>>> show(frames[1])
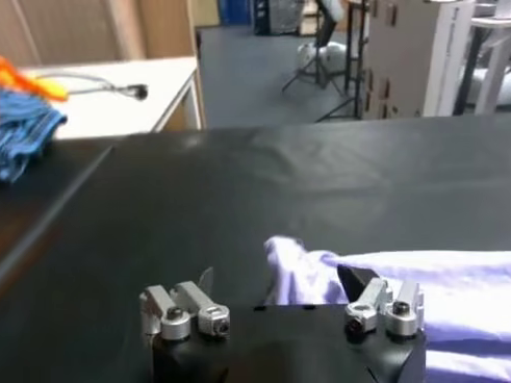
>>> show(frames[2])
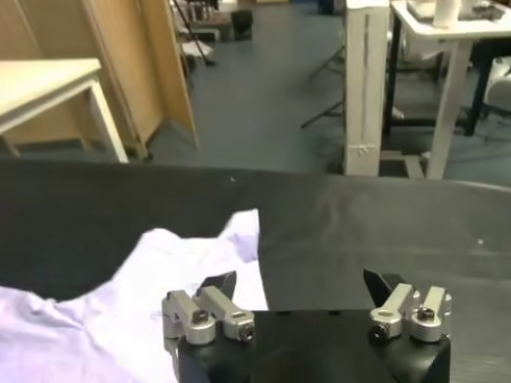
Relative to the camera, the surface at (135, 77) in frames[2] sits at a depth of two hundred eight centimetres.
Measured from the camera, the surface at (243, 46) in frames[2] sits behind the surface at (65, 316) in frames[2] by four hundred nine centimetres.
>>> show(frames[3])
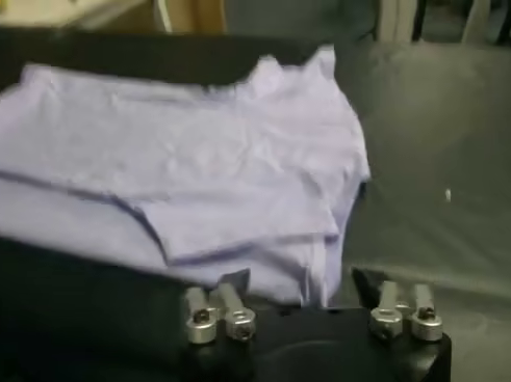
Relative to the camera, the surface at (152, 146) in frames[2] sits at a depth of two hundred thirty-nine centimetres.
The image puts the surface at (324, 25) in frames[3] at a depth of two hundred eighty-five centimetres.
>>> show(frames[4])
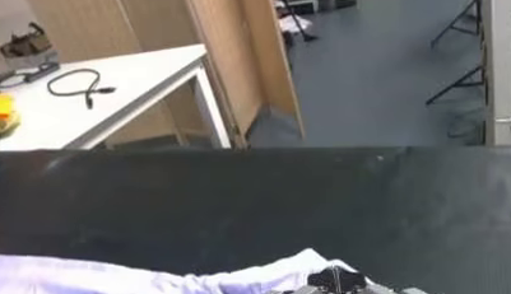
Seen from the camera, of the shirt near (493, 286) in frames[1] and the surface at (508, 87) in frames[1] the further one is the surface at (508, 87) in frames[1].
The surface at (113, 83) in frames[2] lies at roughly one hundred ninety-two centimetres from the camera.
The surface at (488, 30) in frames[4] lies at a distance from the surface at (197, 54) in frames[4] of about eighty centimetres.
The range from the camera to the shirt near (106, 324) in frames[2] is thirty centimetres.
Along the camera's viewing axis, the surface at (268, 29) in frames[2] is four hundred ninety-eight centimetres out.
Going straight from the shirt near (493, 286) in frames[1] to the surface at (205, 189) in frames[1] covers twenty-nine centimetres.
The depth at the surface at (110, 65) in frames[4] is one hundred thirty-four centimetres.
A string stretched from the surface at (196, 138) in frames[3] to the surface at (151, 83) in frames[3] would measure twenty centimetres.
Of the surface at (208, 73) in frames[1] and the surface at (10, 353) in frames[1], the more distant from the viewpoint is the surface at (208, 73) in frames[1].
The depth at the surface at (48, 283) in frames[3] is thirty-two centimetres.
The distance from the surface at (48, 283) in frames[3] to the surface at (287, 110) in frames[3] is thirty-two centimetres.
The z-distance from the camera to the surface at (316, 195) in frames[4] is forty-four centimetres.
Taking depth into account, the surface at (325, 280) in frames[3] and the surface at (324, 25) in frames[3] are three hundred two centimetres apart.
